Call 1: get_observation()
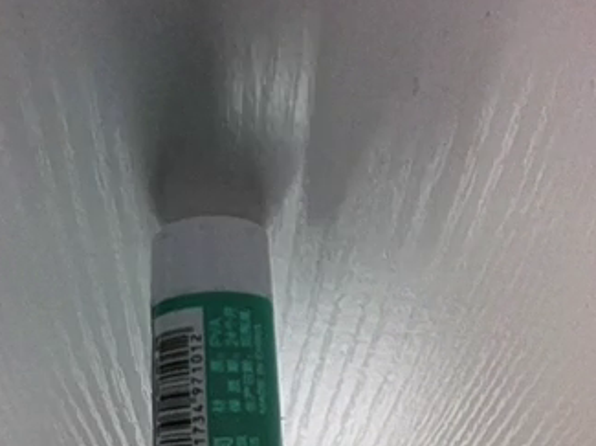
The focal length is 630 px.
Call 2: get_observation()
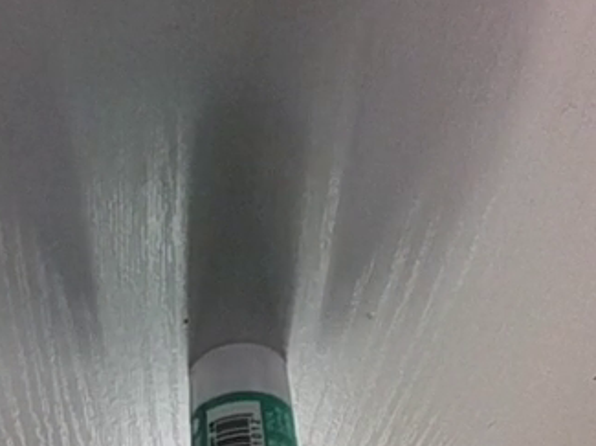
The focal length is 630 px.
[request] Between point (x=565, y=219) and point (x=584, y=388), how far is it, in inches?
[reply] It comes to 2.3 inches.
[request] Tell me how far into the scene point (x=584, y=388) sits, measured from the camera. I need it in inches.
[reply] Somewhere near 5.8 inches.
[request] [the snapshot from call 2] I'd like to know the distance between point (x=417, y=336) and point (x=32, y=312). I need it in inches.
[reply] Somewhere around 3.0 inches.
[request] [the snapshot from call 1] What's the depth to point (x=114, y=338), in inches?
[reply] Maybe 5.1 inches.
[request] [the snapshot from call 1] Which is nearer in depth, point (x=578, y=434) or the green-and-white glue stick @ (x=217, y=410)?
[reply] The green-and-white glue stick @ (x=217, y=410) is closest.
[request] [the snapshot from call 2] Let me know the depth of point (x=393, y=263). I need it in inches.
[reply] Close to 4.4 inches.
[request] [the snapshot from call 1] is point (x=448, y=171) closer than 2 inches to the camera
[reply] nope
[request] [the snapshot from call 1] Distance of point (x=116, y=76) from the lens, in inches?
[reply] Approximately 3.4 inches.
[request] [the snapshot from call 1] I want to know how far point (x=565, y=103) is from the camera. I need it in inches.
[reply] The camera is 3.5 inches from point (x=565, y=103).
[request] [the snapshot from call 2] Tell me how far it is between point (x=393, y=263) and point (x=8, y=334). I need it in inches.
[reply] They're about 2.9 inches apart.
